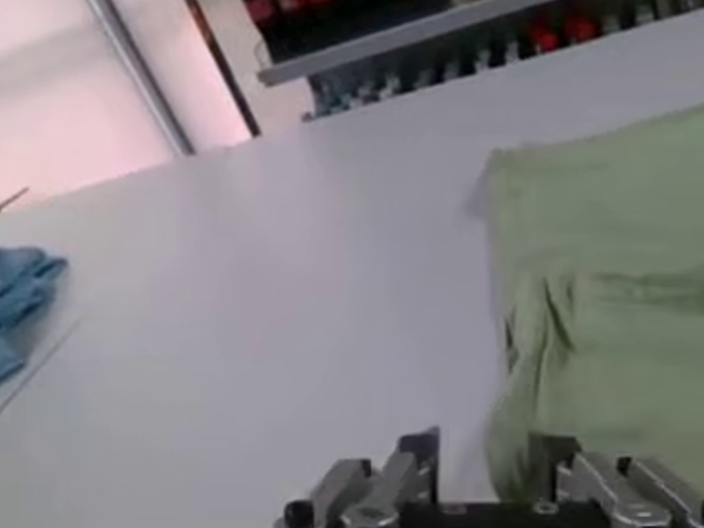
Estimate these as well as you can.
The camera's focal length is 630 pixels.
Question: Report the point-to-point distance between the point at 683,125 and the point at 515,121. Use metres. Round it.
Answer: 0.15m

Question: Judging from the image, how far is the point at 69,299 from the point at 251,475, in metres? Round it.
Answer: 0.34m

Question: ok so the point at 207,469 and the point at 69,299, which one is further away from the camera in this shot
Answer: The point at 69,299

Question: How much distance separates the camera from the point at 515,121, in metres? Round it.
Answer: 0.54m

